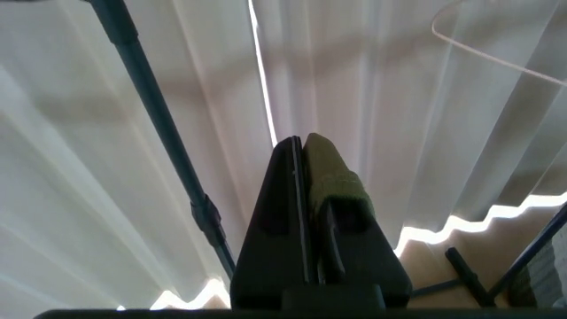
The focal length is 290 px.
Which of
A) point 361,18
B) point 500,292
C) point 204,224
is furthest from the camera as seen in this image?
point 500,292

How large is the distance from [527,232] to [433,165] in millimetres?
685

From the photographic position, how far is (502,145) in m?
0.81

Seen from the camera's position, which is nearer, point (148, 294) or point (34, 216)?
point (34, 216)

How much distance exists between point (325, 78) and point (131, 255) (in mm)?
710

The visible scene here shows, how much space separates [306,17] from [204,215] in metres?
0.35

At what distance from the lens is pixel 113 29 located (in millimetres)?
216

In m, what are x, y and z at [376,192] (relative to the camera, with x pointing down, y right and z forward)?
(0.099, 0.281, 0.841)

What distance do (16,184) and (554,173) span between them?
1486 millimetres

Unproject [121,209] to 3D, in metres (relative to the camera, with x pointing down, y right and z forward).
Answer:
(0.119, -0.370, 0.671)

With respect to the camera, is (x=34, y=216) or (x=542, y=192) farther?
(x=542, y=192)

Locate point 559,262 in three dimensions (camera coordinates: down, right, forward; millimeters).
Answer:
(268, 718, 731)

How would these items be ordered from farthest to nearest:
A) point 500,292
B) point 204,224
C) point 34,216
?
point 500,292, point 34,216, point 204,224

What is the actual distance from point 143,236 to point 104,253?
12.8cm

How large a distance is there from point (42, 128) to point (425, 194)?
0.97 m

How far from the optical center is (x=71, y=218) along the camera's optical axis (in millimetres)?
663

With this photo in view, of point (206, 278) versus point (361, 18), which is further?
point (206, 278)

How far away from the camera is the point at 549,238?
2.529ft

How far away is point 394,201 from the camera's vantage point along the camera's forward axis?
0.89 m

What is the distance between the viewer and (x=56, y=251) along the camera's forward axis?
2.340ft

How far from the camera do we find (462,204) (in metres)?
0.98

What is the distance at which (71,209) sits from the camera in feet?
2.12

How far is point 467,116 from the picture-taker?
0.70 meters
